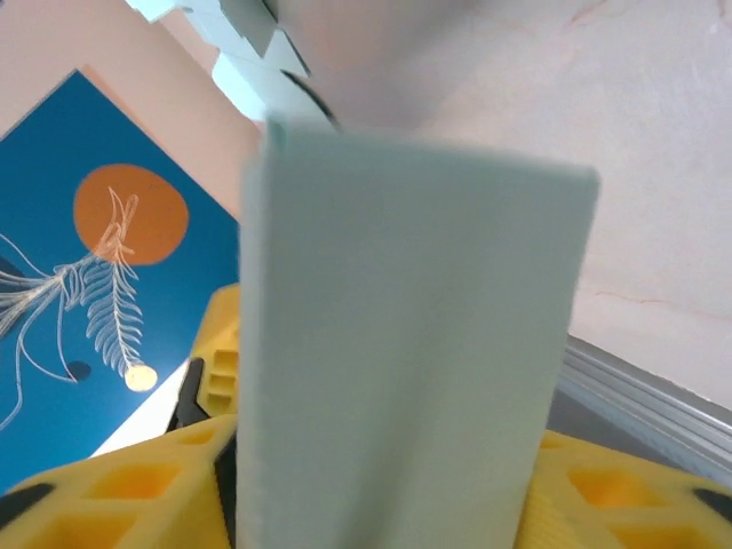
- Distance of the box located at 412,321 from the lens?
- 0.05 m
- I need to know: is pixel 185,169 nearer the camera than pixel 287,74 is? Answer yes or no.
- no
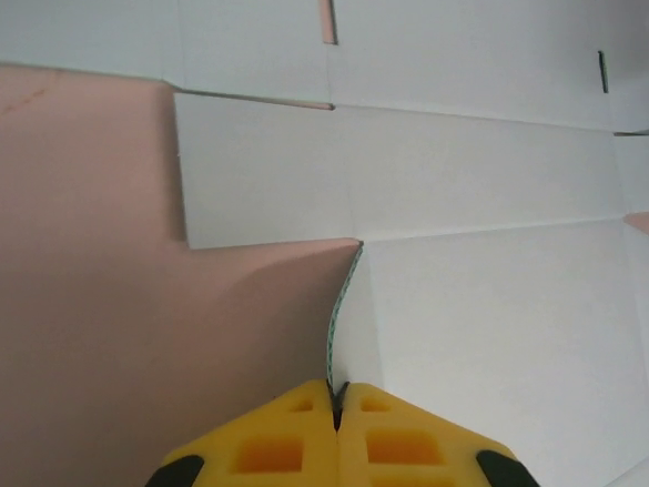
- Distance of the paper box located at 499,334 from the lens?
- 0.15 m
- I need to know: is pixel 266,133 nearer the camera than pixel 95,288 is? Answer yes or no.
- no
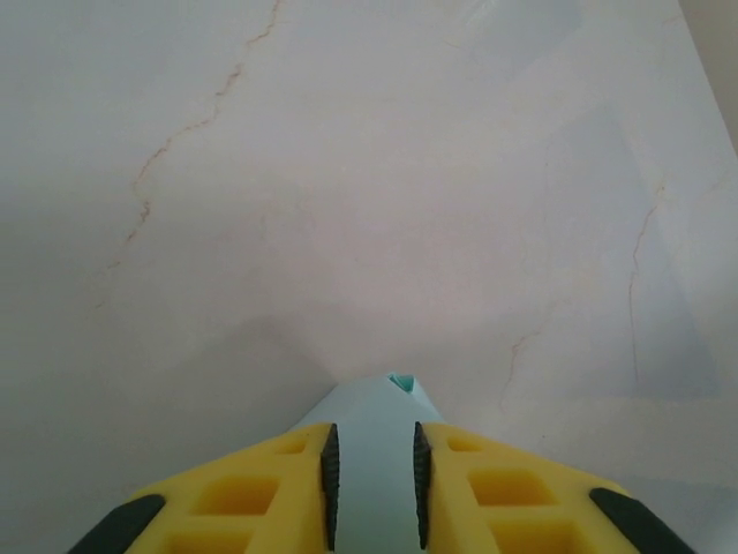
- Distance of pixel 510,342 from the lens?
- 0.21 m
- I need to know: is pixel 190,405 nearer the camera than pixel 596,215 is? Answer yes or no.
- yes
